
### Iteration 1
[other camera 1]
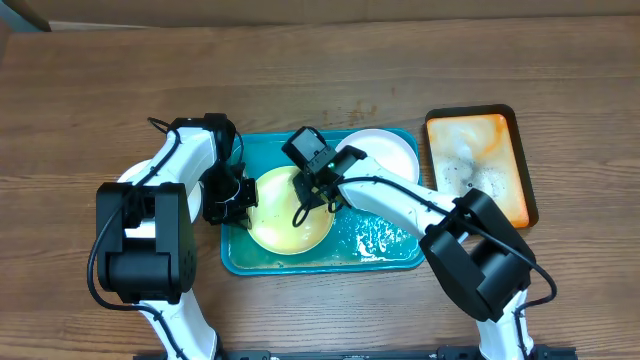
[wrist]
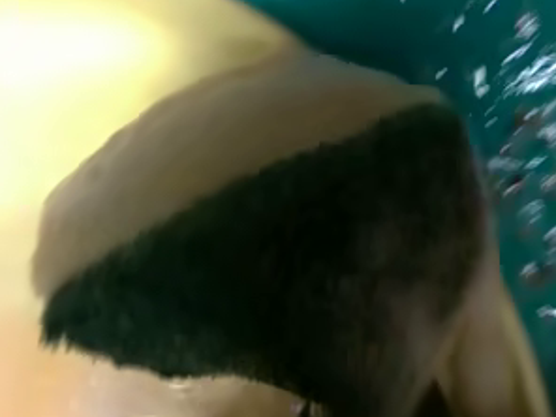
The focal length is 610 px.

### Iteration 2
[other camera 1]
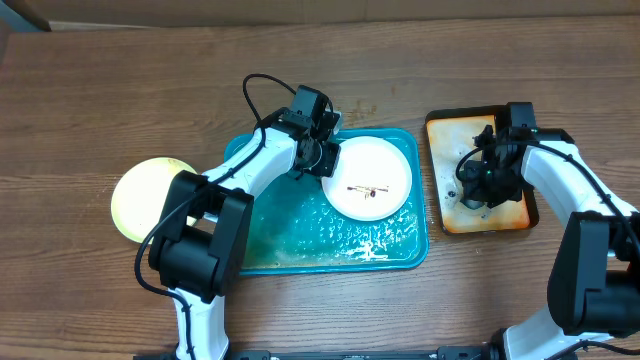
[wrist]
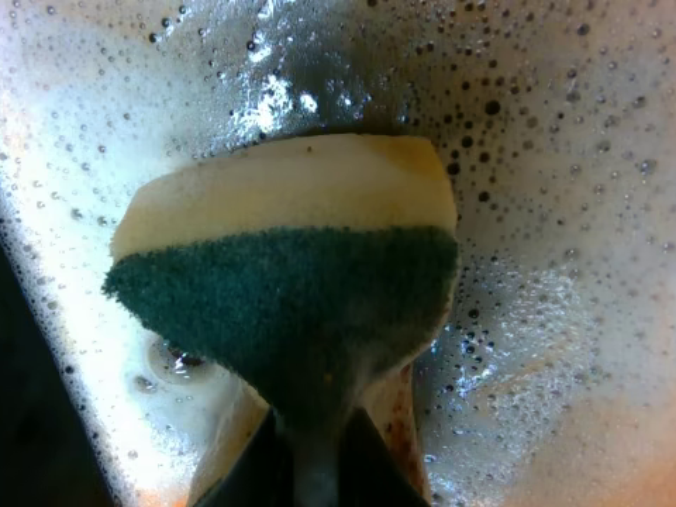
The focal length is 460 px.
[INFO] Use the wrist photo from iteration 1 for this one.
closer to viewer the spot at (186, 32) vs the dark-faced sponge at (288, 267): the dark-faced sponge at (288, 267)

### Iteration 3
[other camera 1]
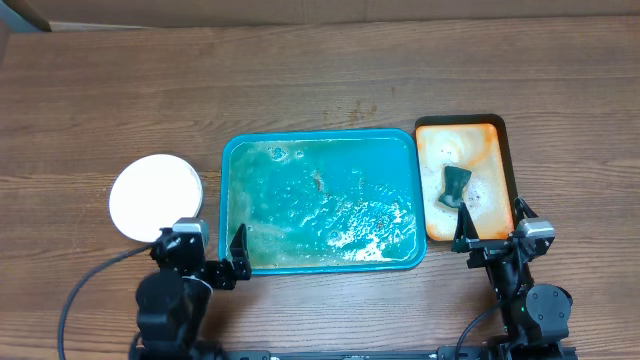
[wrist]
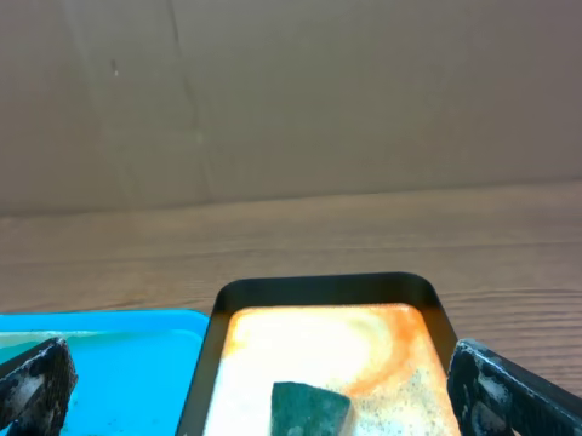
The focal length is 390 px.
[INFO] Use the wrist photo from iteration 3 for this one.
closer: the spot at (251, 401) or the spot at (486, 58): the spot at (251, 401)
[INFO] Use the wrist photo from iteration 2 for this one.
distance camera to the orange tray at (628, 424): 107 mm
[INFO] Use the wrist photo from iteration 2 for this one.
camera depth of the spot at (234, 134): 90 mm
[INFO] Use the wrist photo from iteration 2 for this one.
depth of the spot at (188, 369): 107 mm
